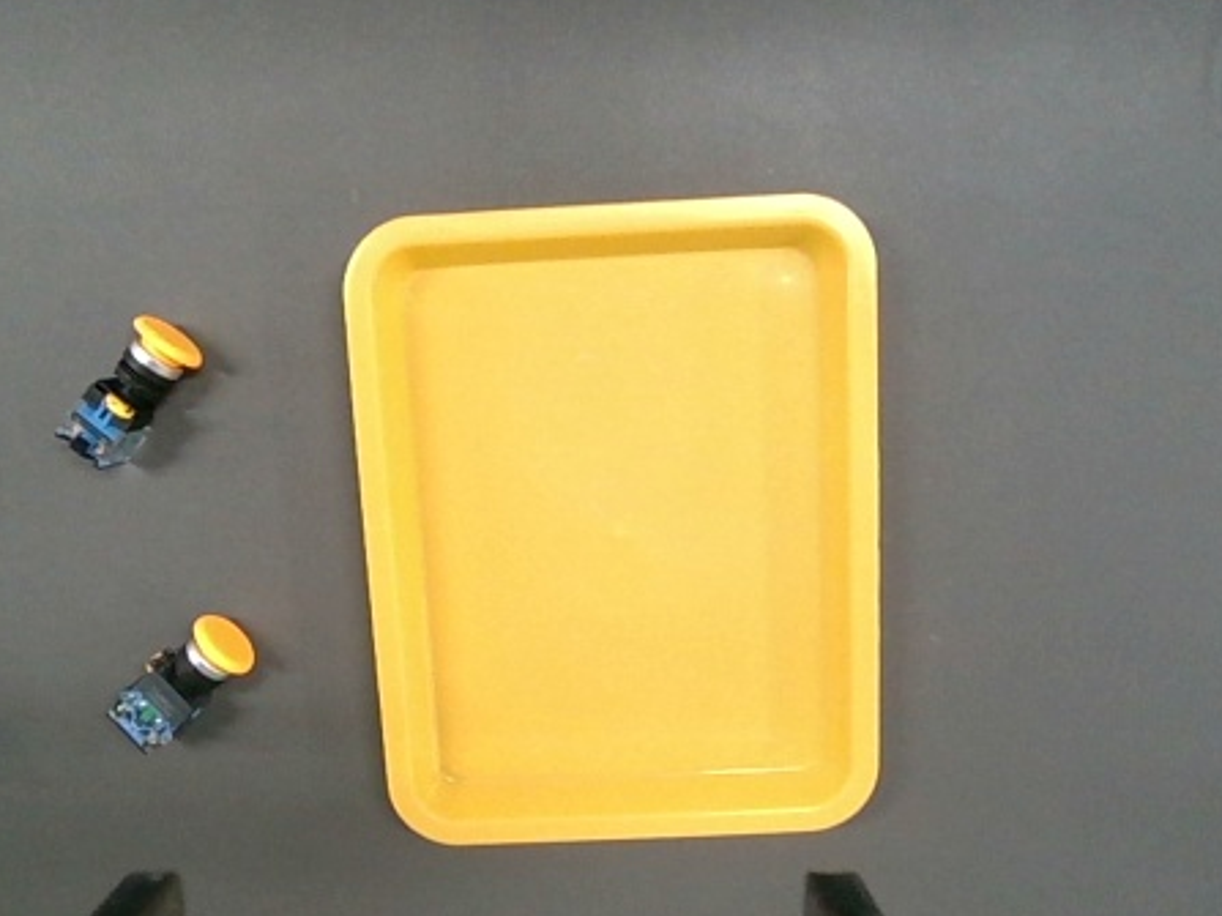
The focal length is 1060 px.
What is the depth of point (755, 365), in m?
0.554
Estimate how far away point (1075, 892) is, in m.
0.602
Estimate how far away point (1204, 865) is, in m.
0.596
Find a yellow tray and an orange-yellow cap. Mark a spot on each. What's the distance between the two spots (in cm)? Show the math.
Yellow tray: at (619, 397), depth: about 56.0 cm
Orange-yellow cap: at (168, 343), depth: about 53.9 cm
Offset in the image plane: about 23.3 cm
Depth offset = 56.0 - 53.9 = 2.1 cm
Distance = sqrt(offset in the image plane^2 + depth offset^2) = sqrt(23.3^2 + 2.1^2) = 23.4 cm
